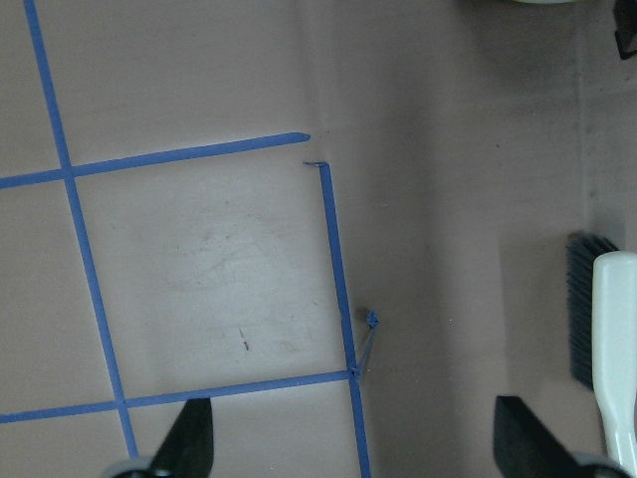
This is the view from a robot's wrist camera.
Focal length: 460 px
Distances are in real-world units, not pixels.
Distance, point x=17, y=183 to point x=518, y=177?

Looks like 47.3 centimetres.

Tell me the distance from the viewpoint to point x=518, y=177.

Close to 43.1 centimetres.

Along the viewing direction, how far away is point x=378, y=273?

It's 44.9 centimetres away.

